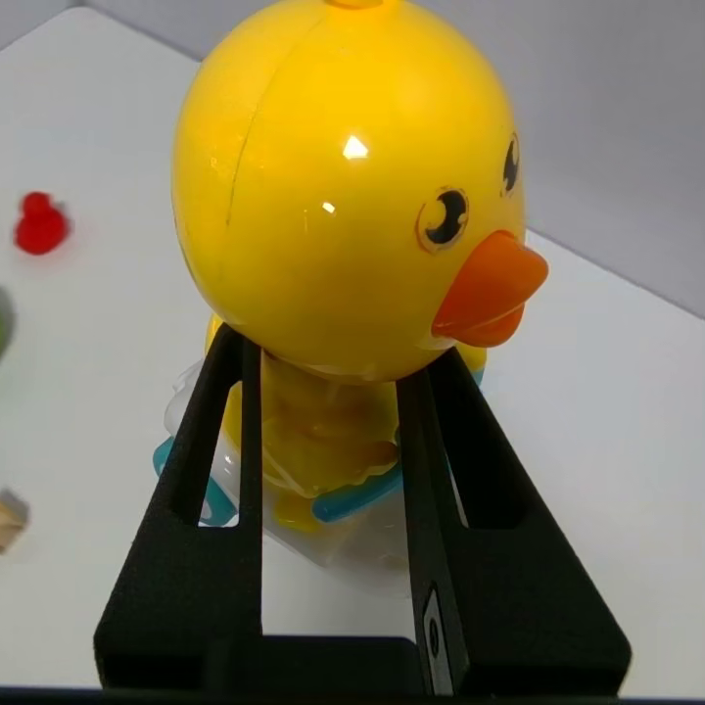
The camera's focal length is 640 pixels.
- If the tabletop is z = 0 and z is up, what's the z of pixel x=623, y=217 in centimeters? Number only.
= 6.3
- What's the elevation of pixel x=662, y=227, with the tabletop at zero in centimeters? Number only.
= 7.1
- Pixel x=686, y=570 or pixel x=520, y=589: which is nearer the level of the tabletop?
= pixel x=686, y=570
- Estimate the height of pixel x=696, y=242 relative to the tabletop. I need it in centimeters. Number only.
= 7.0
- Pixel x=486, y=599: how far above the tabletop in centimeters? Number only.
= 32.4
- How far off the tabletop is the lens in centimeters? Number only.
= 40.0
